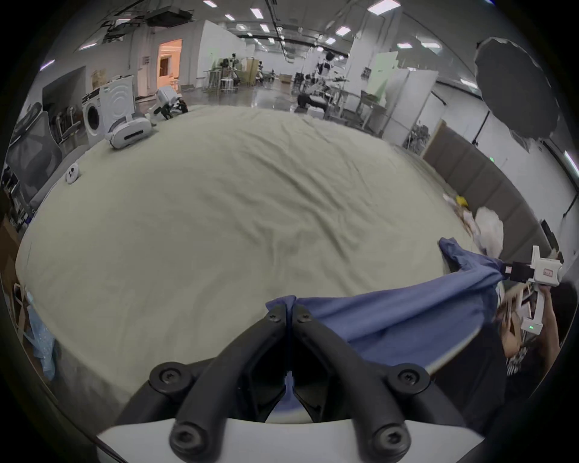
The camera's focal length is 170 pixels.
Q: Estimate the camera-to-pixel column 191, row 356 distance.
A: Close to 0.131 metres.
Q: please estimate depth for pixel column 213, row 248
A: Depth: 0.220 metres.
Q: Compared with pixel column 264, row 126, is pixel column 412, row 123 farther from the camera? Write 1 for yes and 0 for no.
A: 1
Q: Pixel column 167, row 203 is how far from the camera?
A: Looks like 0.249 metres.
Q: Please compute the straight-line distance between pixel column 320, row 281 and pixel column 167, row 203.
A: Roughly 0.283 metres.
